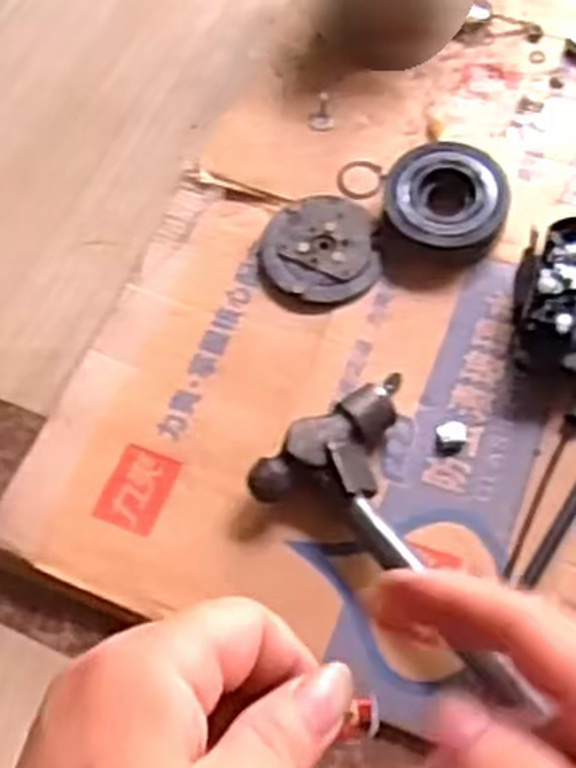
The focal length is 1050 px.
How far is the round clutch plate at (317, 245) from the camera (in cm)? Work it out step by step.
Opposite edges: (255, 256), (380, 256)
Physical size ≈ 10.7 cm
Size in the image = 380 - 255 = 125 px
Distance from the camera = focal length · physical size / size in the image = 1050 · 10.7 / 125 = 89.9 cm
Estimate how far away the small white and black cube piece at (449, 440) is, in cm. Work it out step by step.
Opposite edges: (452, 420), (452, 456)
Physical size ≈ 2.7 cm
Size in the image = 456 - 420 = 36 px
Distance from the camera = focal length · physical size / size in the image = 1050 · 2.7 / 36 = 78.8 cm
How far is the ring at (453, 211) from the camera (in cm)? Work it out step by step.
Opposite edges: (381, 203), (509, 203)
Physical size ≈ 11.0 cm
Size in the image = 509 - 381 = 128 px
Distance from the camera = focal length · physical size / size in the image = 1050 · 11.0 / 128 = 90.2 cm
